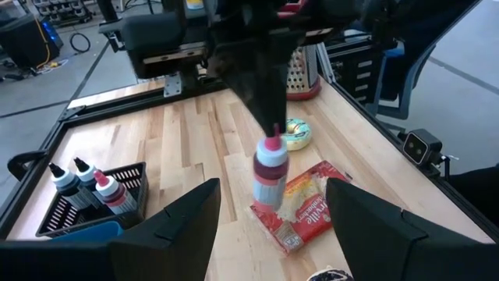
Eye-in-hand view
Suppose the frame gets spun around a half turn. Would the red food packet located at (297, 223) then be to the left or right of the bottle located at (120, 201)?
A) right
B) left
B)
Which way, left or right, should you tell someone standing in front of the camera and facing it to turn so the bottle located at (120, 201) is straight ahead?
A) right
B) left
A)
The black basket located at (59, 221) would linger in the frame longest under a pan in which direction, left or right?
A) left
B) right
A)
